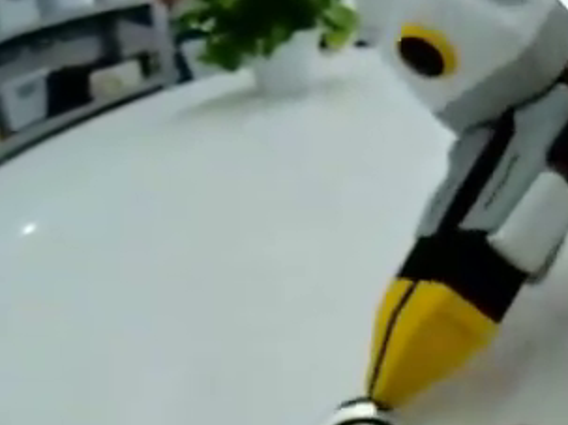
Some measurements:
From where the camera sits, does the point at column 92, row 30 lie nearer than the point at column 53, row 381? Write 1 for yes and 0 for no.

0

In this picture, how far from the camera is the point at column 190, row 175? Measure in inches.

The camera is 17.0in from the point at column 190, row 175.

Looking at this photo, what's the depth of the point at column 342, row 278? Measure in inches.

9.0in, roughly.

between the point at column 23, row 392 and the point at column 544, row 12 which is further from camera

The point at column 23, row 392 is more distant.

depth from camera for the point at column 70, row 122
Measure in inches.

Looks like 90.1in.

